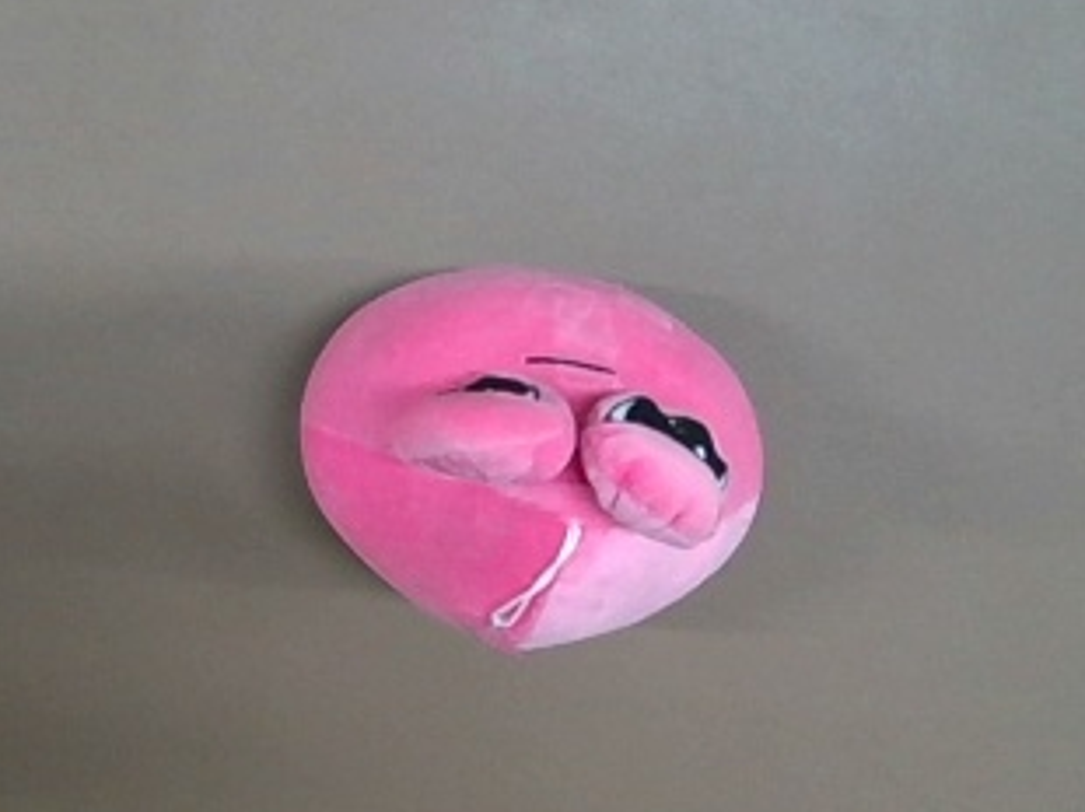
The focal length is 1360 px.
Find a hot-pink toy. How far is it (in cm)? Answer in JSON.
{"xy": [530, 446], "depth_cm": 44.2}
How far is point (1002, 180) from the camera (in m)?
0.597
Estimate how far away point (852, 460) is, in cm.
62.4
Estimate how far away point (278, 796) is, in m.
0.679
